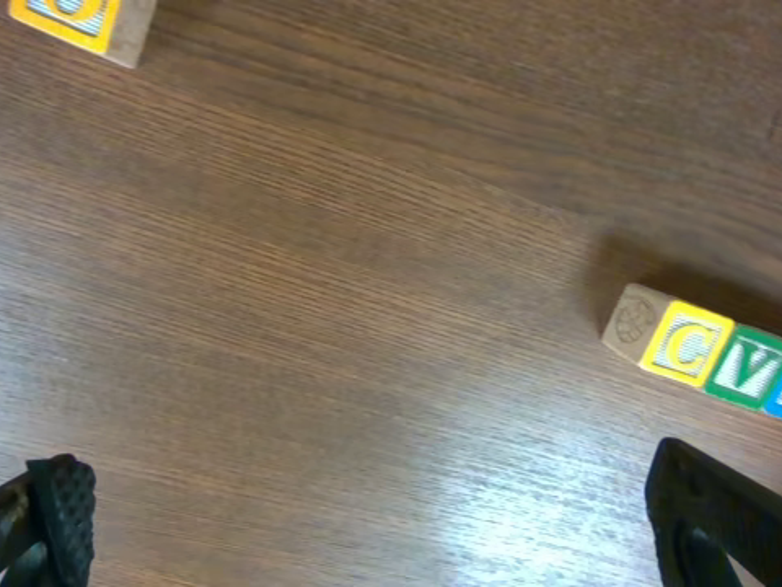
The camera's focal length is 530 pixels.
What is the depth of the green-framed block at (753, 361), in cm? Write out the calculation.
Real size ≈ 3.0 cm
Endpoints: (733, 401), (767, 334)
Size in pixels = √((767 - 733)² + (401 - 334)²) = 75 px
Distance from the camera = focal length · real size / size in pixels = 530 · 3.0 / 75 = 21.2 cm
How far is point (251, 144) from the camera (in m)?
0.21
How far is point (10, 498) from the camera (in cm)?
7.7
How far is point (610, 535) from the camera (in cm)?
26.4
